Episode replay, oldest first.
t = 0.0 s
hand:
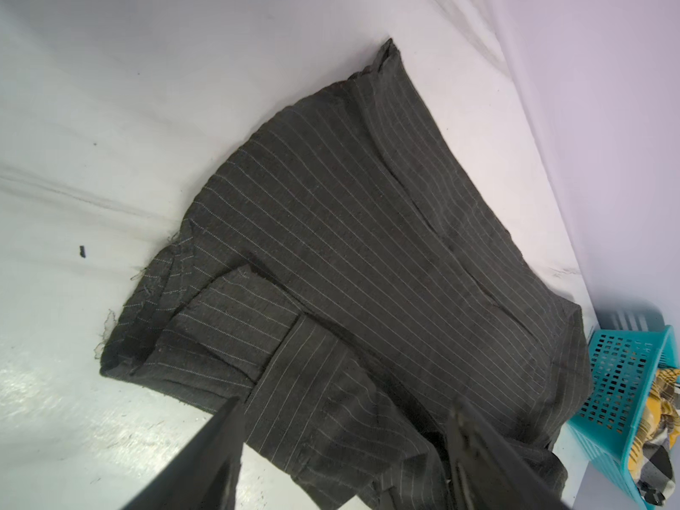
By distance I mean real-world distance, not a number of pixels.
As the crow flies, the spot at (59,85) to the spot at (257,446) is 25.9 cm.
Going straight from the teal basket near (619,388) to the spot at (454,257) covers 44.8 cm.
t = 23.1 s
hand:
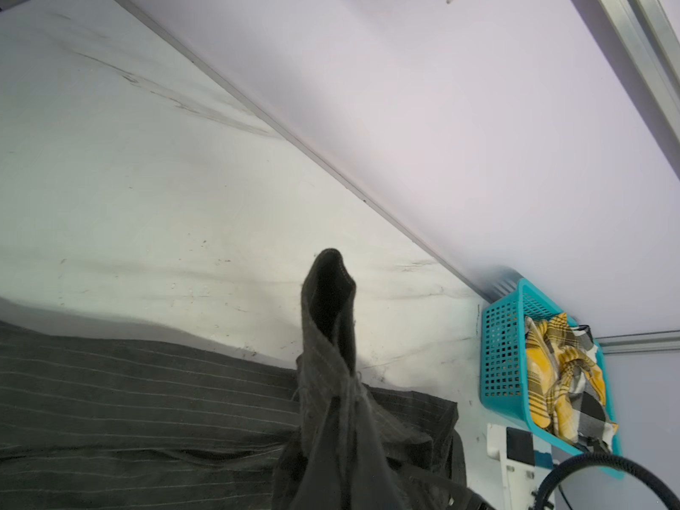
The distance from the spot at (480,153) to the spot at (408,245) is 20.6 cm.
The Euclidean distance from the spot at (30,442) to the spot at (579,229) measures 72.0 cm.
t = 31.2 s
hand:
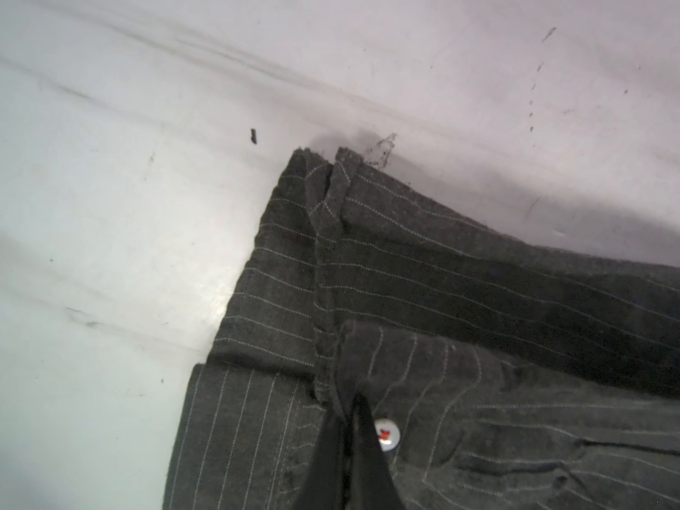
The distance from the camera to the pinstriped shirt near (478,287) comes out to 13.1 cm.
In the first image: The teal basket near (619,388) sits 49.2 cm from the camera.
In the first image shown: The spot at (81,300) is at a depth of 17.7 cm.
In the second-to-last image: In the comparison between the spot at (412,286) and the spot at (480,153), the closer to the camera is the spot at (480,153).
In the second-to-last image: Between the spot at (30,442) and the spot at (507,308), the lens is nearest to the spot at (30,442).
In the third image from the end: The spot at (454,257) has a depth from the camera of 33.7 cm.
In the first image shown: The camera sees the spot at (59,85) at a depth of 16.2 cm.
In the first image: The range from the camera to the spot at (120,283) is 18.5 cm.
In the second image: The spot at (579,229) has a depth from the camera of 46.9 cm.
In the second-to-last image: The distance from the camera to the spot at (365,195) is 54.7 cm.
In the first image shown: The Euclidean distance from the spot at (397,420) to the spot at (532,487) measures 22.7 cm.
